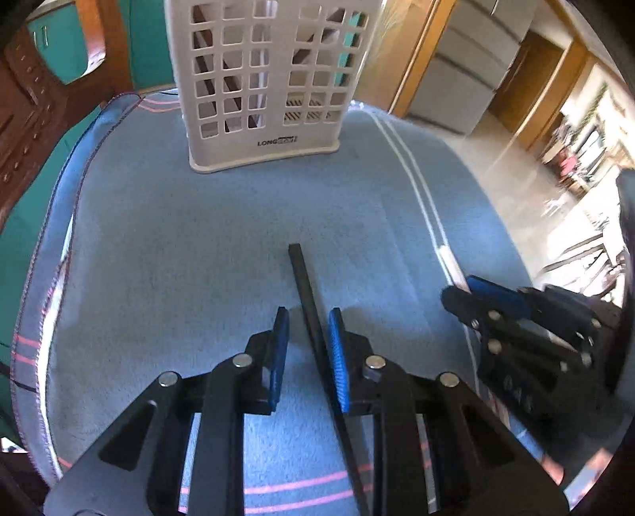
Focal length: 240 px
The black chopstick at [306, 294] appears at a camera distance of 0.122 m.
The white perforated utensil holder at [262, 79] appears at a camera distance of 0.115 m.
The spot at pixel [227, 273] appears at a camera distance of 0.123 m.
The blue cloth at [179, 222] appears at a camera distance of 0.133 m.
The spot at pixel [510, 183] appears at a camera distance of 1.387 m.
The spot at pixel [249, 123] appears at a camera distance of 0.141 m.
